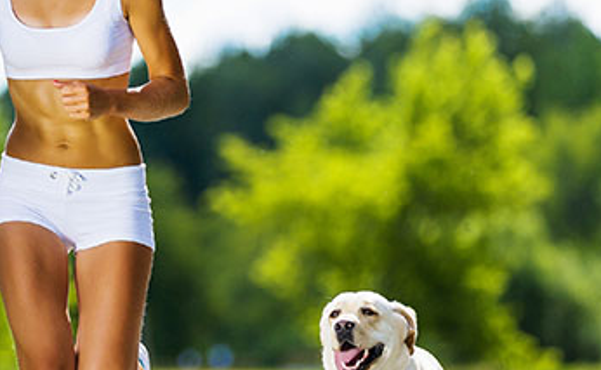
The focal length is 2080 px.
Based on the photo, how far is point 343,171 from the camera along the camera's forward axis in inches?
2335

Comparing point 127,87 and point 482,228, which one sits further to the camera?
point 482,228

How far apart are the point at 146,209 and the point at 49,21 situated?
803 mm

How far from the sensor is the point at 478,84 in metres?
58.1

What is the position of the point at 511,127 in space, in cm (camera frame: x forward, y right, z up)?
(5761, 578, 157)

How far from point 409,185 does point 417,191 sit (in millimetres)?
317

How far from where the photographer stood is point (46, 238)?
775 centimetres

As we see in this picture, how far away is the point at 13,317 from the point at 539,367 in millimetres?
52938

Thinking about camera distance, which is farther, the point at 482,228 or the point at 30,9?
the point at 482,228

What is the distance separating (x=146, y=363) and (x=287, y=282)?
51.7 m

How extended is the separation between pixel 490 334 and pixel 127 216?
5076cm

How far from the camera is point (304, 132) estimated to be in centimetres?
6516

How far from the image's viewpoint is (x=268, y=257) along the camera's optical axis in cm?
6193

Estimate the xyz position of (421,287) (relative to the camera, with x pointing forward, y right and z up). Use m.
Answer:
(57.60, 3.32, -2.82)

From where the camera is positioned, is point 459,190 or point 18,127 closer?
point 18,127

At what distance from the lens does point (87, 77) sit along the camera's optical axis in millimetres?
7633

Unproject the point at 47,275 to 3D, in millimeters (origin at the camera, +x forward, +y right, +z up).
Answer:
(7730, -944, -338)

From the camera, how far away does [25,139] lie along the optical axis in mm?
7791

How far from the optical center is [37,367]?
775 centimetres

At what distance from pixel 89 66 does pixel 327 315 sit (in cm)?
127

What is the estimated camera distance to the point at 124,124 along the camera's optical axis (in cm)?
785
